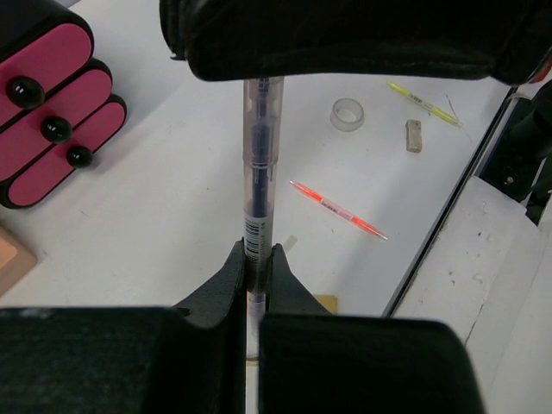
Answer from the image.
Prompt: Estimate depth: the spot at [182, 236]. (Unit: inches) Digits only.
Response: 17.2

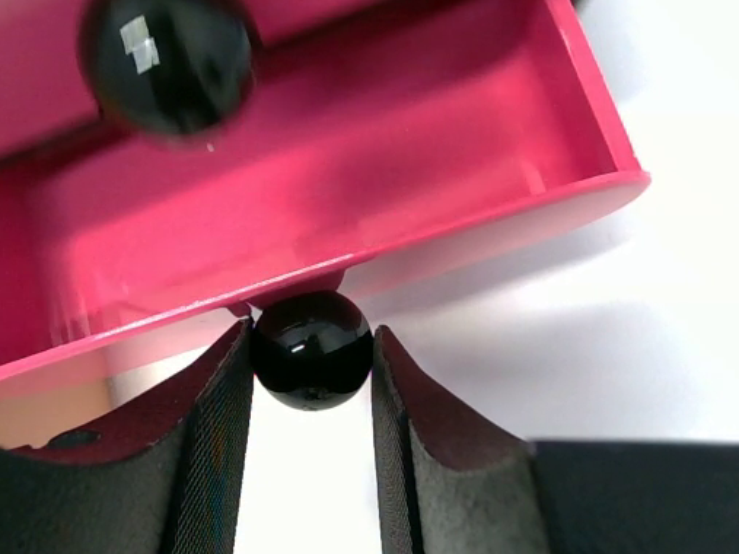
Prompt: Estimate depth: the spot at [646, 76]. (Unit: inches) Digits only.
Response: 9.4

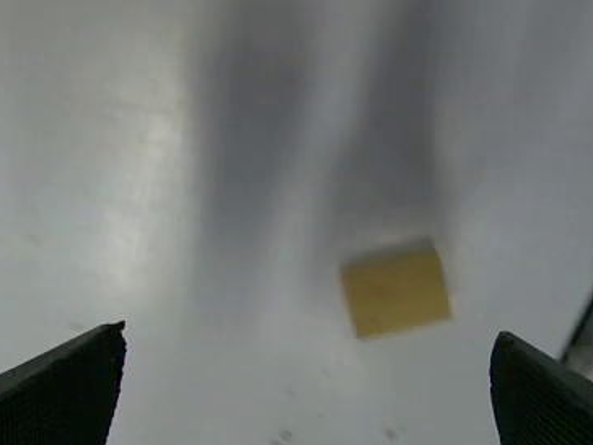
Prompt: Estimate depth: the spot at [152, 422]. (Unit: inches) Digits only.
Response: 9.1

